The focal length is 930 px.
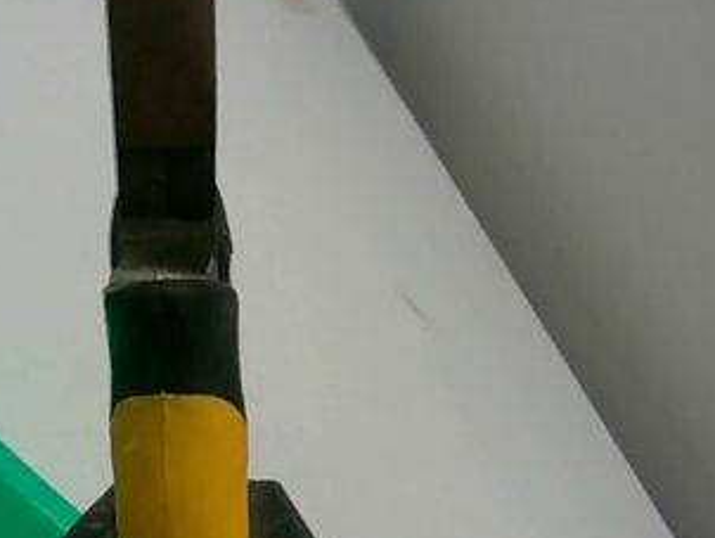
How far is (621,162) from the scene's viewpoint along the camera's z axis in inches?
25.36

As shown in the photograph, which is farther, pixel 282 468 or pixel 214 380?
pixel 282 468

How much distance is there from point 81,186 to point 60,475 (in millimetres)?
156

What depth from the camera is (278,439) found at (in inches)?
17.31

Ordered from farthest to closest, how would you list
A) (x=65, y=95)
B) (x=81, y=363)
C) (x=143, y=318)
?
(x=65, y=95) → (x=81, y=363) → (x=143, y=318)

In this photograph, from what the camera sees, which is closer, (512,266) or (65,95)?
(65,95)

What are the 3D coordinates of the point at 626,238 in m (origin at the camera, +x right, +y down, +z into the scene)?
(0.177, -0.018, 0.652)

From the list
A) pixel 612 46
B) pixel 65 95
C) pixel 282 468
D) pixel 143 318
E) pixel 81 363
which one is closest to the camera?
pixel 143 318

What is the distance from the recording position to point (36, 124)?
456 mm

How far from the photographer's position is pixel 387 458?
47.6cm

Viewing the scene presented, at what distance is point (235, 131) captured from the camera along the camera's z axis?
546 mm

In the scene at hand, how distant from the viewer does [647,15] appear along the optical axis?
617 millimetres

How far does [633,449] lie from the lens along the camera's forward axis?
67.1 centimetres

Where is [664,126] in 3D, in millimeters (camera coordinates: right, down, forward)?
(189, -86, 622)

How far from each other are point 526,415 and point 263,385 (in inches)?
7.40

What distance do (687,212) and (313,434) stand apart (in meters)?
0.305

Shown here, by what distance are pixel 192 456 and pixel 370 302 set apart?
1.458 ft

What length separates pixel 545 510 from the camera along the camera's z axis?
52.9cm

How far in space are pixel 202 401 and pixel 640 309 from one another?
23.45 inches

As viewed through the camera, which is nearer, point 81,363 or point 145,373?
point 145,373

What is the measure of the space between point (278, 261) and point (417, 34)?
0.953ft

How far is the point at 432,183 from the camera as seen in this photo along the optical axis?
63.8 centimetres

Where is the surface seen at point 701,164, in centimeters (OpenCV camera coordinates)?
(20.9, -6.1, 61.1)
